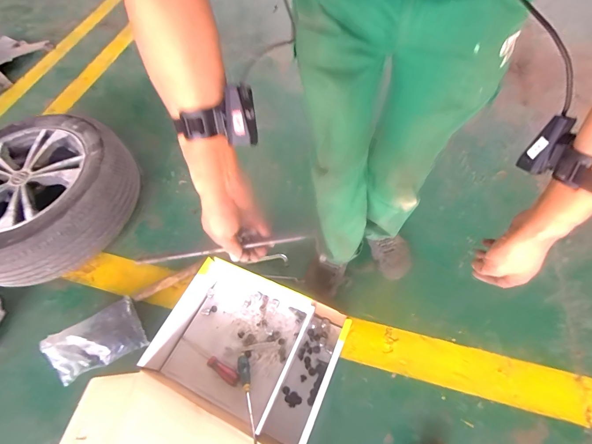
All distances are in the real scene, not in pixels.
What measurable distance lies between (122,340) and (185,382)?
23.4 centimetres

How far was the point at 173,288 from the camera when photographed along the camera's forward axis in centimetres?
98.3

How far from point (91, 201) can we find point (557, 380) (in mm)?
1386

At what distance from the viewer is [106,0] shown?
195.6 centimetres

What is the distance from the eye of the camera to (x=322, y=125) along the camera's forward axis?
0.58 meters

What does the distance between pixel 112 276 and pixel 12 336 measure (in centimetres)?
30.6

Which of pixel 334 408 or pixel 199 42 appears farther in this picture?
pixel 334 408

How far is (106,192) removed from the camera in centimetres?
101.1

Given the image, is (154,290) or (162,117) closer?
(154,290)

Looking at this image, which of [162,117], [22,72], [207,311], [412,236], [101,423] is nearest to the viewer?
[101,423]

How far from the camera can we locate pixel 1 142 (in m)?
1.10

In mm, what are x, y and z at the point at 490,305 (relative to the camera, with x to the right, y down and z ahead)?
(549, 235, 890)

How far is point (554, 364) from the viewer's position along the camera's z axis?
2.678 ft

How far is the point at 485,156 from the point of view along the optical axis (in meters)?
1.18

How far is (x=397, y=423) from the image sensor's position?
77.6cm

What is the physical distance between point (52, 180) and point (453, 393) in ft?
4.39

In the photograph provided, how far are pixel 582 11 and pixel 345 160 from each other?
2014 millimetres

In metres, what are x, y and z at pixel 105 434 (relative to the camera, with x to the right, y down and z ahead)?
(-0.455, 0.508, 0.755)

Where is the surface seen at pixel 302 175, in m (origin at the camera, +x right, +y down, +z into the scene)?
(0.026, -0.175, 1.204)

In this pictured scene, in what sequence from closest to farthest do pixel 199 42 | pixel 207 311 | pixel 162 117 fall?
pixel 199 42 < pixel 207 311 < pixel 162 117

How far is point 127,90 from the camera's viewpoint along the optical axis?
1.56 metres

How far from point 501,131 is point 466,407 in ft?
3.23
